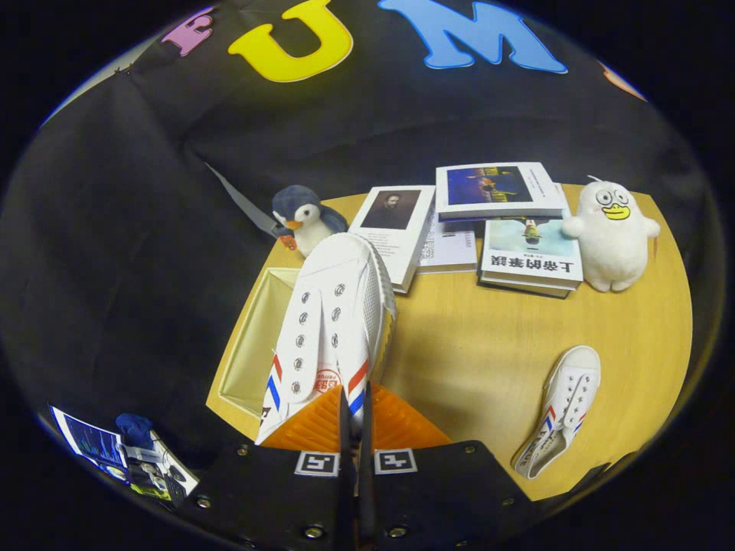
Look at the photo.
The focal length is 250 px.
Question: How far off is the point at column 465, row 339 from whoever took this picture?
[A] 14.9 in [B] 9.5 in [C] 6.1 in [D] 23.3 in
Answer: A

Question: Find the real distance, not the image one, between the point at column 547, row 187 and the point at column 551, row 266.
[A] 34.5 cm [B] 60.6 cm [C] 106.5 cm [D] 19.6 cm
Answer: D

